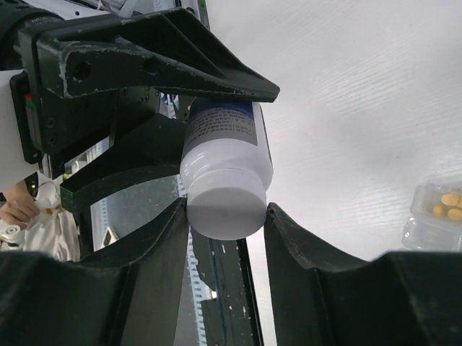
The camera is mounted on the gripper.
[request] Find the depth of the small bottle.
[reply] 136 mm.
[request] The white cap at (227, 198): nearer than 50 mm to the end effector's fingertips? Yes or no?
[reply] Yes.
